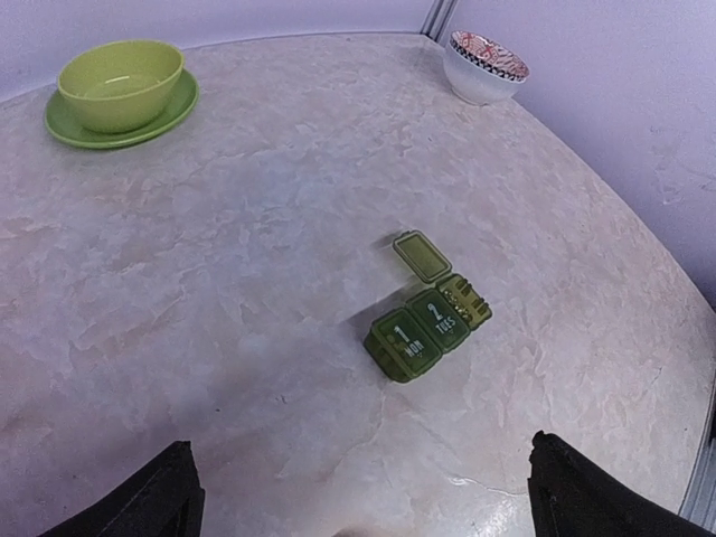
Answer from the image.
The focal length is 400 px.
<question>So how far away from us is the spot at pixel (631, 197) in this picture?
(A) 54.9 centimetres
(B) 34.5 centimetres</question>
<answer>A</answer>
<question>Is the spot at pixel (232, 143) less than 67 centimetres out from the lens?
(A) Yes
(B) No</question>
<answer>A</answer>
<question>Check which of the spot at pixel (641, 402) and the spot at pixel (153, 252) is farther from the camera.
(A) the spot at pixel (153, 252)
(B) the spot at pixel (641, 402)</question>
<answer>B</answer>
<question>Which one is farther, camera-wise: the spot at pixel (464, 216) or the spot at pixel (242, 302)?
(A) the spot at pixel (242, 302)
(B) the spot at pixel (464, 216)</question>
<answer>B</answer>
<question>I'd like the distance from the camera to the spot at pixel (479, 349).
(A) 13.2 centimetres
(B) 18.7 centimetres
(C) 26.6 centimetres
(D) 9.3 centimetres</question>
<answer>C</answer>
